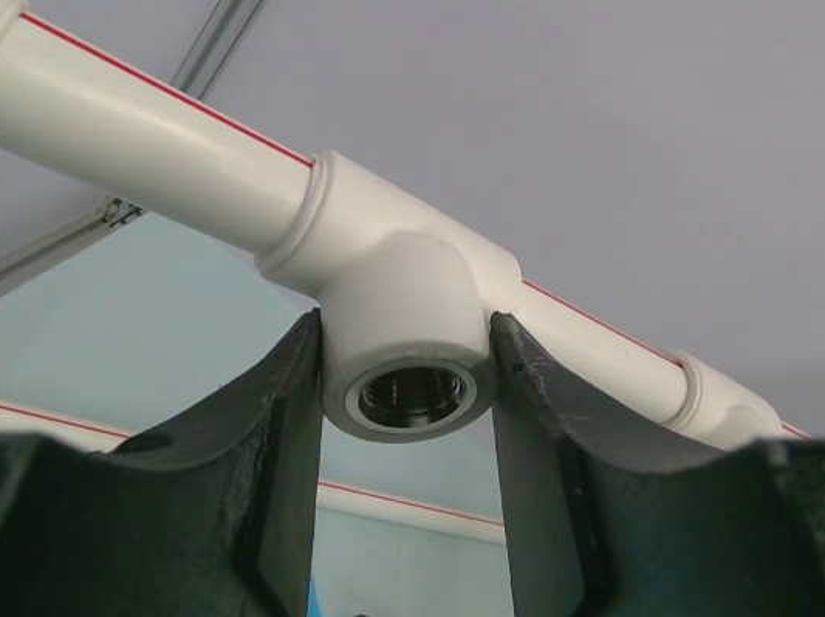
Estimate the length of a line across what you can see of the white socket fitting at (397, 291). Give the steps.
Actual span ≈ 6.0 cm
Edges: (325, 414), (442, 215)
Span in the image = √((442 - 325)² + (414 - 215)²) = 231 px
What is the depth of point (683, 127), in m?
0.602
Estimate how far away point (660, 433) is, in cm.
8.0
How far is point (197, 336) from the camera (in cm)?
59.7
